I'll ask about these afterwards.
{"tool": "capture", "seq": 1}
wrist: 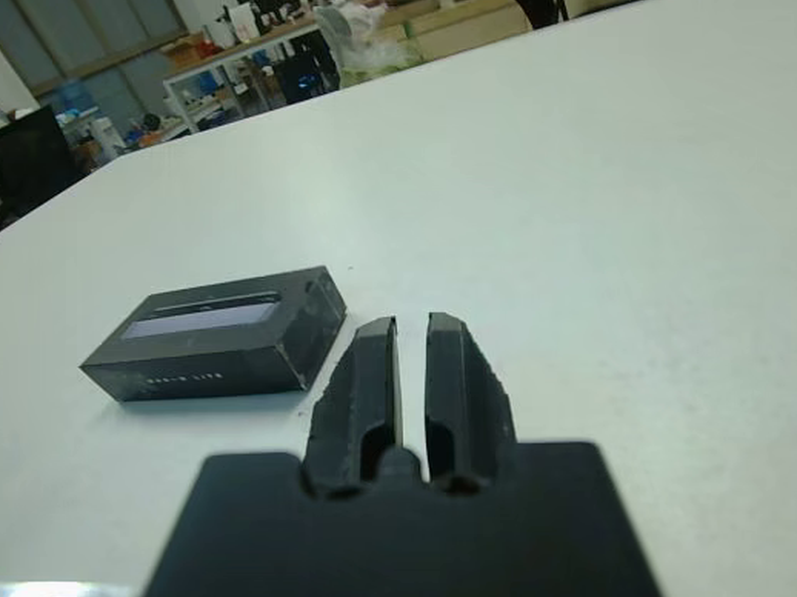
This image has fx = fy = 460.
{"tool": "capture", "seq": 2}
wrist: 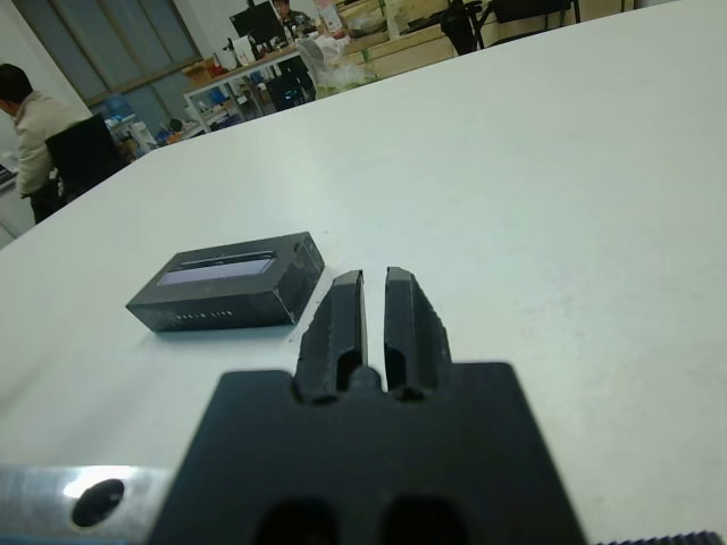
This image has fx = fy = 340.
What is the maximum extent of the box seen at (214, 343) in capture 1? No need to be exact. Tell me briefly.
Best guess, 123 millimetres.
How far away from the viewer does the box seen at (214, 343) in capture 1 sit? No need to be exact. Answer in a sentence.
I'd estimate 187 millimetres.
